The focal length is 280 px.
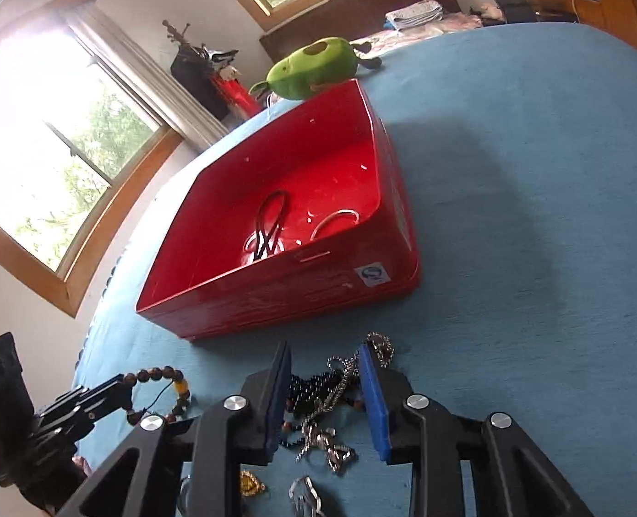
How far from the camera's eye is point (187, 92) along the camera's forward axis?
171.0 cm

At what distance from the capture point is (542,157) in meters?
0.165

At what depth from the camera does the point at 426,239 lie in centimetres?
19.0

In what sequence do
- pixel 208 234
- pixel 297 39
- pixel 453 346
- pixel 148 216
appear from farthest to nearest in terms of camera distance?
pixel 297 39 > pixel 148 216 > pixel 208 234 > pixel 453 346

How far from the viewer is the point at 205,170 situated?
0.364 meters

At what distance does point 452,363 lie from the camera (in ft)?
0.442

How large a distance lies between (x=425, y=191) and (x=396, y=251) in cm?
9.5

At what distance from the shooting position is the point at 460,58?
323 millimetres

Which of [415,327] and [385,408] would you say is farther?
[415,327]

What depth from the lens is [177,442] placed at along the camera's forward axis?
0.062 metres

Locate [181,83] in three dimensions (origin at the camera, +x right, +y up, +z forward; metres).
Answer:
(-1.074, 1.394, 1.710)

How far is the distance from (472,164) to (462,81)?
0.602 feet

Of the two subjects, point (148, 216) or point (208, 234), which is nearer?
point (208, 234)

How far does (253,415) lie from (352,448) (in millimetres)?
96

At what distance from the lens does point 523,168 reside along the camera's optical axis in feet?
0.562

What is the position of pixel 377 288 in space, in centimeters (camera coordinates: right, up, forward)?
(3.6, -1.8, 16.8)

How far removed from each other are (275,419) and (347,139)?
312 mm

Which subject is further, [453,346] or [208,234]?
[208,234]

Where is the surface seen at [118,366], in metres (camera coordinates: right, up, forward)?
(-0.341, -0.175, 0.361)

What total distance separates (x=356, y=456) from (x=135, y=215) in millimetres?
1785

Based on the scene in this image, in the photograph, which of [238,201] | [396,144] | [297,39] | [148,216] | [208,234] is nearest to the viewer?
[396,144]

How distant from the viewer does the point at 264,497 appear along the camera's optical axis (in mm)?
138

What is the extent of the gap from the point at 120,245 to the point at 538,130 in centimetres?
176.5
